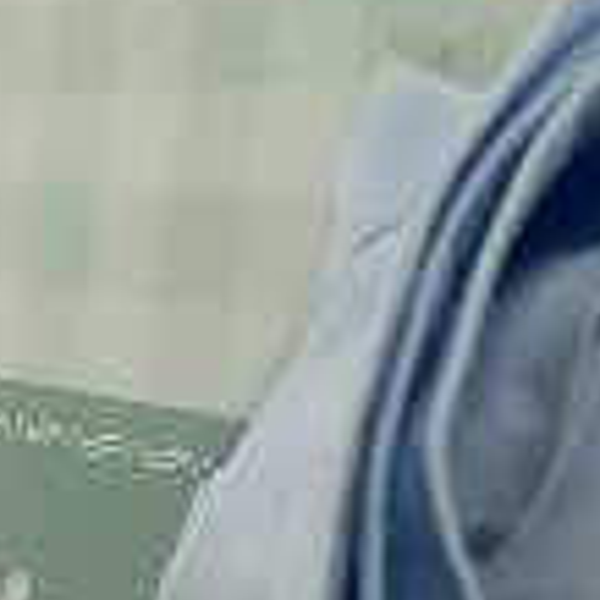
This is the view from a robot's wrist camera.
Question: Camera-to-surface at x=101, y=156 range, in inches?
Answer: 20.8 inches

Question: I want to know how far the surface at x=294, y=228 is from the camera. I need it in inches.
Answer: 18.0 inches

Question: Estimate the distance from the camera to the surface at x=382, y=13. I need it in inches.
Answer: 17.4 inches

